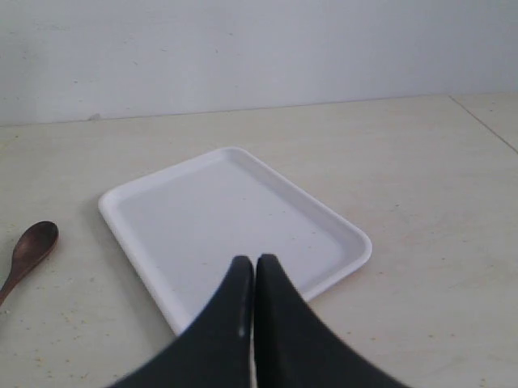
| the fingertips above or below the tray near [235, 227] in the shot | Below |
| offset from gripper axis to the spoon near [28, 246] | Left 0.219 m / down 0.129 m |
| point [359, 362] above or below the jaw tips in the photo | Below |
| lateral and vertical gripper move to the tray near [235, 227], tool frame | Left 0.018 m / down 0.123 m |
